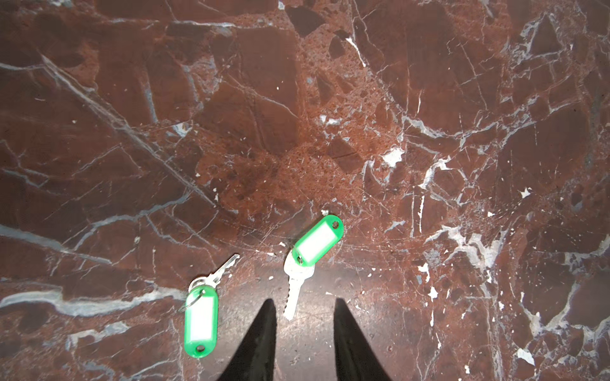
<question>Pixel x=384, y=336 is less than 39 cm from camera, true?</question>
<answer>Yes.</answer>
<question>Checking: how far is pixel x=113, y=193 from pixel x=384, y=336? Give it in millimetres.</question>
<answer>239 mm.</answer>
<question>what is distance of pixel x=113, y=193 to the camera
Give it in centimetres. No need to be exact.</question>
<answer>15 cm.</answer>
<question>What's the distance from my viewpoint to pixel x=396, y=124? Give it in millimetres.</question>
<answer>192 mm.</answer>
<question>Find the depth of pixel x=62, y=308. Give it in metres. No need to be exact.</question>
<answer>0.14 m.</answer>
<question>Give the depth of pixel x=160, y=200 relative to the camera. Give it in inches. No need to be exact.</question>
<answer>6 in.</answer>
